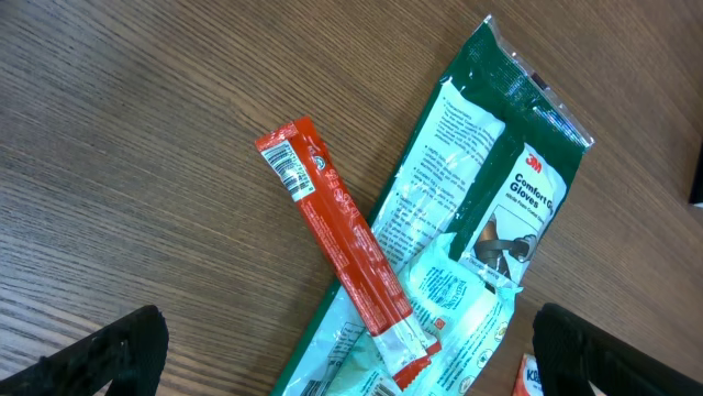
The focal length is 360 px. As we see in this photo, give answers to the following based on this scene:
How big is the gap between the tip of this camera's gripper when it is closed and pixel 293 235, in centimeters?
11.3

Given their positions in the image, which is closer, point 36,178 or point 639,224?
point 36,178

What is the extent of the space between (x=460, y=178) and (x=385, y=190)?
5.2 centimetres

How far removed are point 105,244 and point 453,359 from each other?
0.636 ft

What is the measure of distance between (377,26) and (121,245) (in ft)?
0.59

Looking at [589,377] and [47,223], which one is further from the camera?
[47,223]

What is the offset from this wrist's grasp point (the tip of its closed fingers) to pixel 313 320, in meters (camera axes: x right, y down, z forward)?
(-0.021, 0.036, 0.108)

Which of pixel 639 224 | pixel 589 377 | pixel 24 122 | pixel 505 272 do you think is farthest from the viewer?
pixel 639 224

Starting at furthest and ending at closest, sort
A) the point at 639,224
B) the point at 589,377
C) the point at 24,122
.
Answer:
the point at 639,224 > the point at 24,122 > the point at 589,377

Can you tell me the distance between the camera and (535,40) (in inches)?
9.92

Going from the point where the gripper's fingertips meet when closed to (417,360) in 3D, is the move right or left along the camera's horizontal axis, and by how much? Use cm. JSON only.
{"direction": "right", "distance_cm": 3.6}

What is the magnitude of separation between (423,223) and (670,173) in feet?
0.91

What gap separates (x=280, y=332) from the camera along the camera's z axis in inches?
8.16

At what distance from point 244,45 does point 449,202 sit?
0.15 metres

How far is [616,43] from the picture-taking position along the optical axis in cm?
28.2

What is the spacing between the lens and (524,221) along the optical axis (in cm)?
24.0

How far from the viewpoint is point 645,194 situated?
0.32 m

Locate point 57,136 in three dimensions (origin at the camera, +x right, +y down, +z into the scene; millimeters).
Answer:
(-133, -28, 159)

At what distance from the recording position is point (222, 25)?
17.7 centimetres

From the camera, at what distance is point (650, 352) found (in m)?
0.35

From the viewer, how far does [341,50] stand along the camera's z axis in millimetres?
201

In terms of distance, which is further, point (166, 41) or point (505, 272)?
point (505, 272)

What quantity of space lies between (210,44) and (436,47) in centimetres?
13.3

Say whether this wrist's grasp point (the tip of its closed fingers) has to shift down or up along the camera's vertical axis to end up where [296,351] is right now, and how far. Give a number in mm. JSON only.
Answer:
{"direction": "down", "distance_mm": 52}

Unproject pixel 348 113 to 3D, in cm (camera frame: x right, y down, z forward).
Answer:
(-0.2, -4.9, 20.7)

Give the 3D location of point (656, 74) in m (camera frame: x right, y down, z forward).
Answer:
(0.262, -0.107, 0.304)

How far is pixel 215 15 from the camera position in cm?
17.6
